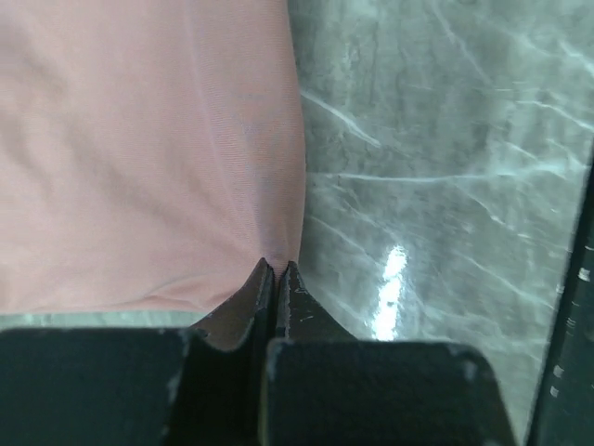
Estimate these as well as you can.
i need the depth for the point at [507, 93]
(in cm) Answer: Close to 17.8 cm.
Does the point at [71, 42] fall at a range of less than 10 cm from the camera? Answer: nope
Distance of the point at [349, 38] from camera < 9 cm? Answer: nope
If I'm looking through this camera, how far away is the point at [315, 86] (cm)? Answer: That's 18.4 cm.
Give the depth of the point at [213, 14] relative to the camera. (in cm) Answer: I'd estimate 17.3 cm.
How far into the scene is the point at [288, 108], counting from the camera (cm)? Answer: About 17.5 cm from the camera.
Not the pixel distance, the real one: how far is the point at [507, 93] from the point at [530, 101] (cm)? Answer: Best guess: 1.2 cm.
